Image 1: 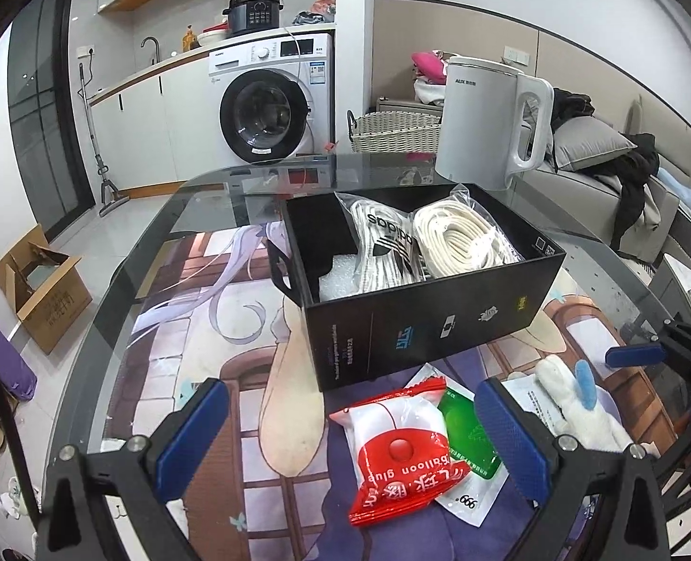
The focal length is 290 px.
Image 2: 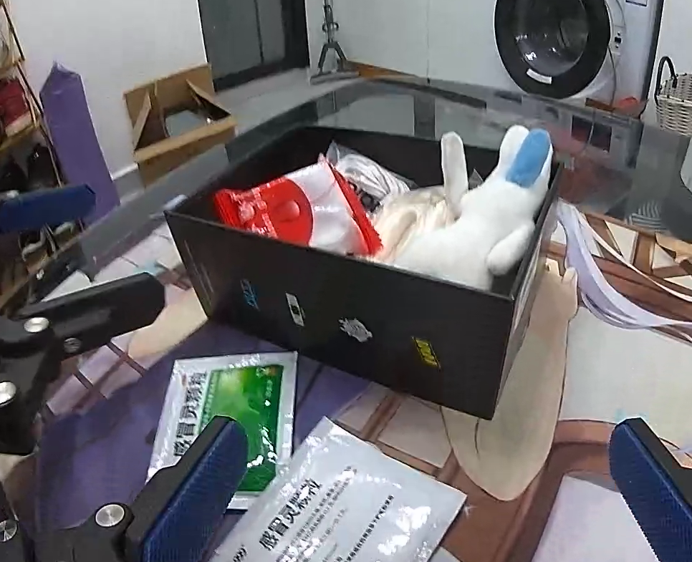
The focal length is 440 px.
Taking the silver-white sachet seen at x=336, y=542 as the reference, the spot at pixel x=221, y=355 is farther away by 9 centimetres.
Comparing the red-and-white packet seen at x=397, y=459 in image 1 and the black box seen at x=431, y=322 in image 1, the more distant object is the black box.
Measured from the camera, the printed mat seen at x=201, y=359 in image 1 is 19 centimetres away.
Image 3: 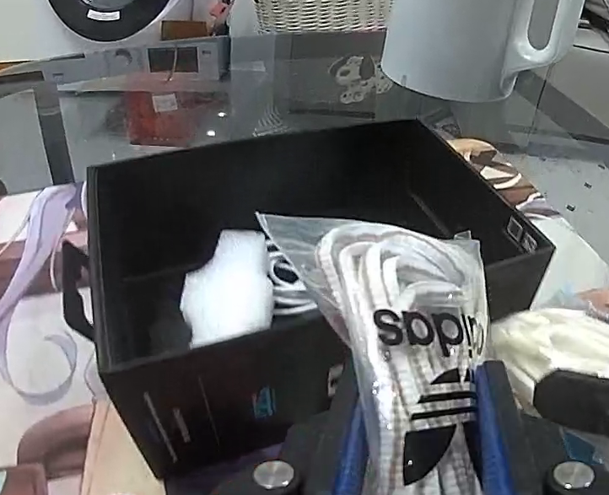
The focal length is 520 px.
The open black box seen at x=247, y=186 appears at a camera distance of 26 centimetres.
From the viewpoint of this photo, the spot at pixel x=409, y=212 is 29 centimetres away.
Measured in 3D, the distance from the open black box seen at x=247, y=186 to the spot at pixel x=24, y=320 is 14 centimetres.
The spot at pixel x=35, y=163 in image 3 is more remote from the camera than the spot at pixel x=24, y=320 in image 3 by 15 centimetres.
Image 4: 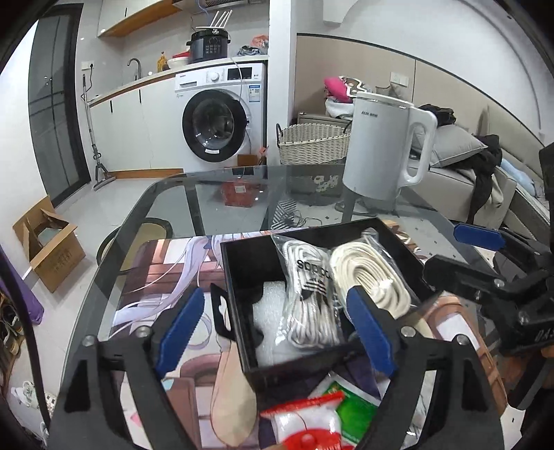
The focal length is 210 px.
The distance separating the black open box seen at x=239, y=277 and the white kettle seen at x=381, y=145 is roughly 36 centimetres.
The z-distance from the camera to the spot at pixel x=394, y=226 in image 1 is 21 centimetres.
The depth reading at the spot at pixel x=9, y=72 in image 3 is 52 centimetres.
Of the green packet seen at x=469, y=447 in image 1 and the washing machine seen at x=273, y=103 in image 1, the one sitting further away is the washing machine.
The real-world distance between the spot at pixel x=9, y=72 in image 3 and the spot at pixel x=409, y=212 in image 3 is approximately 52 centimetres.
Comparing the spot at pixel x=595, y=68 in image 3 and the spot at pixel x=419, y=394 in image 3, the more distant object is the spot at pixel x=595, y=68 in image 3.
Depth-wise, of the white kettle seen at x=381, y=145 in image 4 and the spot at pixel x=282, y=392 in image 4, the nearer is the spot at pixel x=282, y=392 in image 4.
